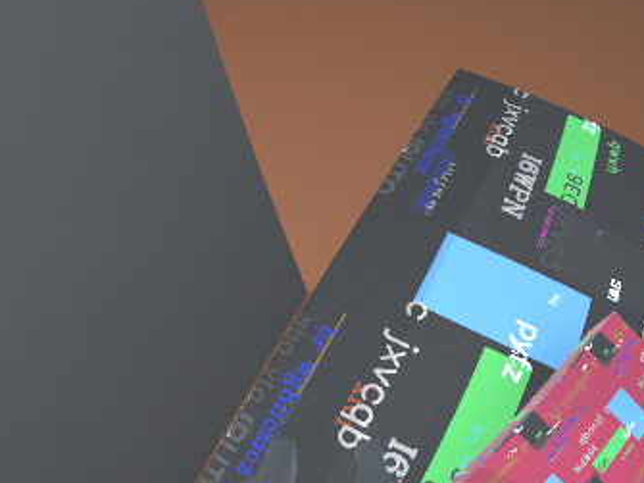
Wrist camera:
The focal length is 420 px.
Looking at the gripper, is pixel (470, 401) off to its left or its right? Right.
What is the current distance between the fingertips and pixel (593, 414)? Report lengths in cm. Roughly 12.7 cm.
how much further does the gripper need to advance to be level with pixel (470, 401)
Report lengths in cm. Roughly 6.1 cm.
